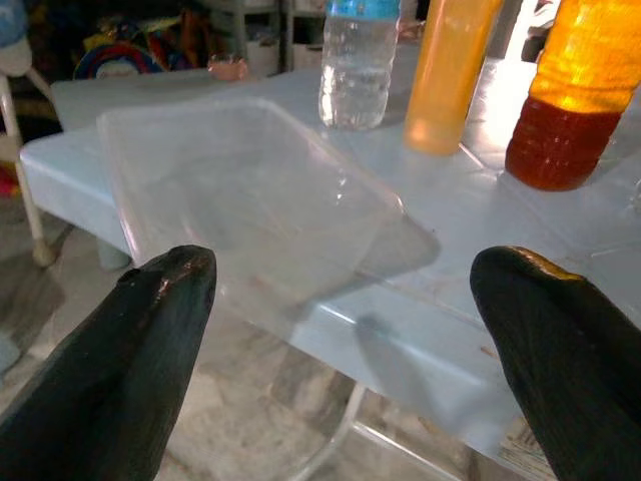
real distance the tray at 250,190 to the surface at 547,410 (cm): 22.5
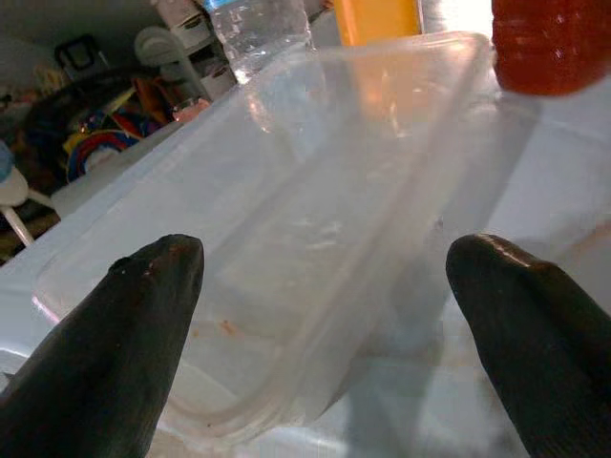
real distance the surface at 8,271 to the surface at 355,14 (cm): 27.0
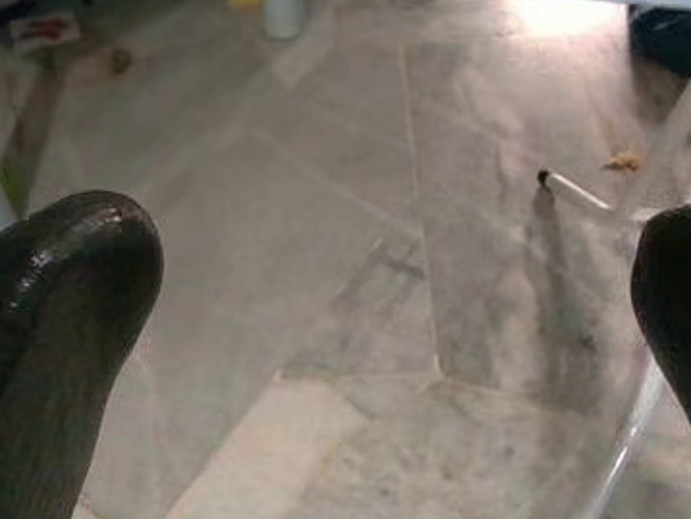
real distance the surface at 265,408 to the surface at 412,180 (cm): 42.2
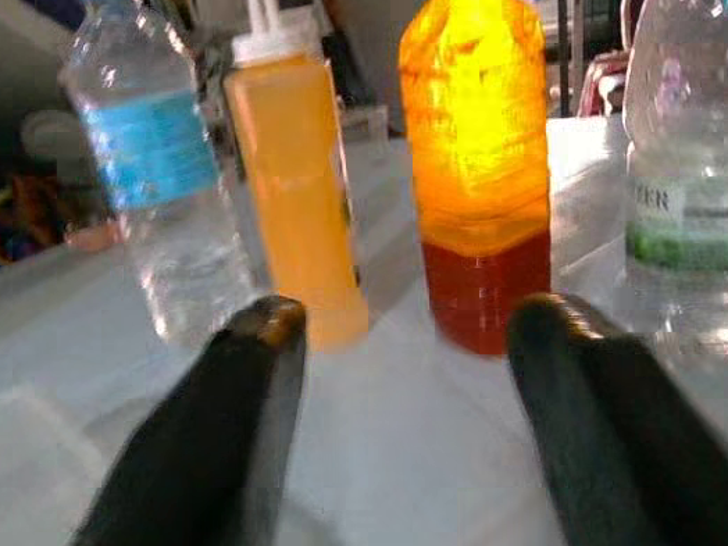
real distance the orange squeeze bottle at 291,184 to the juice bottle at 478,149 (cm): 9.5
